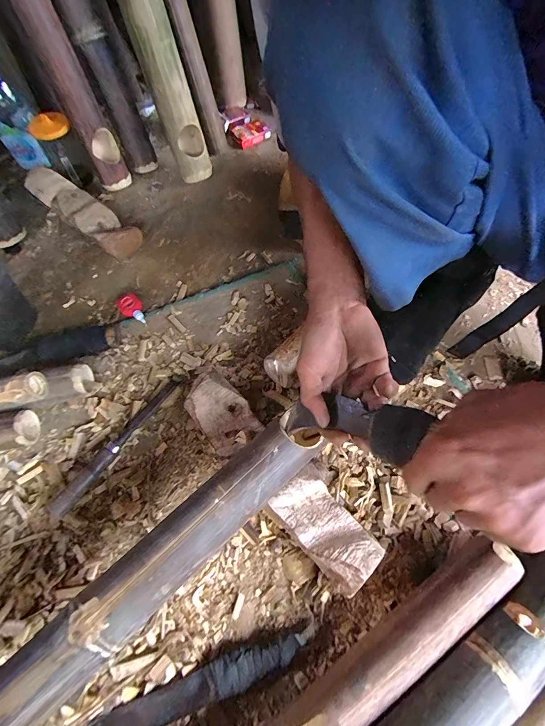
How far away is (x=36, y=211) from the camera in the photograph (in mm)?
714

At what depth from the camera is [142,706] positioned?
36.1cm

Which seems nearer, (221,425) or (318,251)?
(318,251)

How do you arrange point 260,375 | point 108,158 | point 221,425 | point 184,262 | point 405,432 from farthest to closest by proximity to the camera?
1. point 108,158
2. point 184,262
3. point 260,375
4. point 221,425
5. point 405,432

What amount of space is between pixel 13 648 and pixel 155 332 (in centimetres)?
44.4

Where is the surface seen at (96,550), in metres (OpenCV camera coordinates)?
(-0.227, 0.243, 0.434)

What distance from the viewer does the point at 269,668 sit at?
372 millimetres

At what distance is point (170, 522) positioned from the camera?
0.361m

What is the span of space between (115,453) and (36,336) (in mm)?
272

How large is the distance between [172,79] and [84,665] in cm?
87.6

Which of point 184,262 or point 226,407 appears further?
point 184,262

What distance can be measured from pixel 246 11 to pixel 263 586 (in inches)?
46.90

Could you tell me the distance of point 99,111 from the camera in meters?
0.657

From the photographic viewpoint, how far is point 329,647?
15.41 inches

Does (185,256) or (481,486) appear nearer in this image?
(481,486)

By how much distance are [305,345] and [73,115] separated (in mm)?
712

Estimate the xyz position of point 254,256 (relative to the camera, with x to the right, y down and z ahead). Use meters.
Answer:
(-0.036, -0.218, 0.686)

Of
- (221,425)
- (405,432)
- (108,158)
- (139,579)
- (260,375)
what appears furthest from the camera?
(108,158)

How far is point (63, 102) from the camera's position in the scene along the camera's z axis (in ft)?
2.151

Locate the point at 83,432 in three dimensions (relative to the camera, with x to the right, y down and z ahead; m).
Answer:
(-0.284, 0.104, 0.504)

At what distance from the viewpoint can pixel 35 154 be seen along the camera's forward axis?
723 mm

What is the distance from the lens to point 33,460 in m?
0.486

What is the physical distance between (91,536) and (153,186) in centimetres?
72.5
